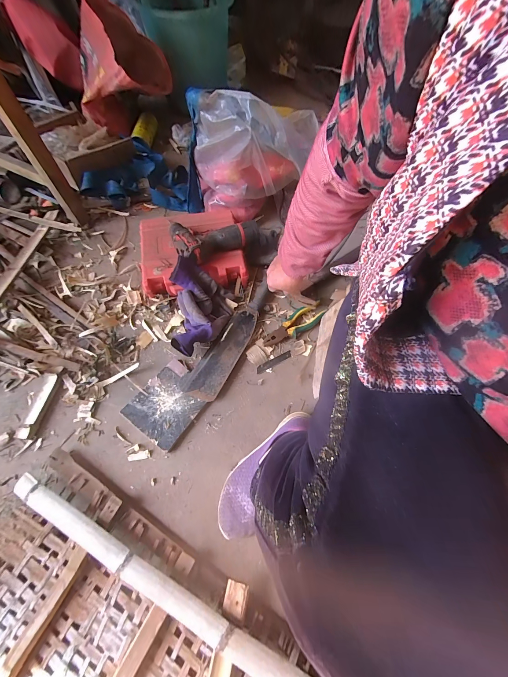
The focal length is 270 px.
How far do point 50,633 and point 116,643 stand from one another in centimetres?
10.0

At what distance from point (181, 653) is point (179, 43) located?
68.03 inches

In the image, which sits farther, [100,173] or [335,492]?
[100,173]

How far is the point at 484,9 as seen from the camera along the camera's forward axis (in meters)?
0.09

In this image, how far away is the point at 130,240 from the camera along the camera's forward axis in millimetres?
794

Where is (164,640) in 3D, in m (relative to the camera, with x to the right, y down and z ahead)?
(-0.135, 0.455, 0.402)

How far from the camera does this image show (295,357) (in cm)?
62.5

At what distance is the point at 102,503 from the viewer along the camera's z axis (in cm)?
47.2

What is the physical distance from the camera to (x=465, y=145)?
0.323ft

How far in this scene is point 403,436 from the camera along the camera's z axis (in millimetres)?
165

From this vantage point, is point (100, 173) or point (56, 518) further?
point (100, 173)

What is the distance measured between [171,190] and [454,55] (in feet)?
3.10

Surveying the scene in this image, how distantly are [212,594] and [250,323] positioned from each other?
1.646 feet

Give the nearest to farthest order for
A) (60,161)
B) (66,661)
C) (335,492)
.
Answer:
(335,492), (66,661), (60,161)

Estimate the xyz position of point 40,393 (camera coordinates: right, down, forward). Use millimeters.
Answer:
(-447, 115, 557)

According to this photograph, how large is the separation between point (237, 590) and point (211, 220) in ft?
2.59

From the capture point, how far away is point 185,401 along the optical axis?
22.06 inches

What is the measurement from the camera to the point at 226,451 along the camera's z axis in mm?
530

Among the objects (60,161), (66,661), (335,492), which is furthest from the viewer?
(60,161)

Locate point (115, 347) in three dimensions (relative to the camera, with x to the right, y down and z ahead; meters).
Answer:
(-0.318, 0.020, 0.610)

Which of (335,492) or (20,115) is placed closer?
(335,492)

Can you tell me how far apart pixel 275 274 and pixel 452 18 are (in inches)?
17.17

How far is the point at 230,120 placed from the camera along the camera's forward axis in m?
0.56
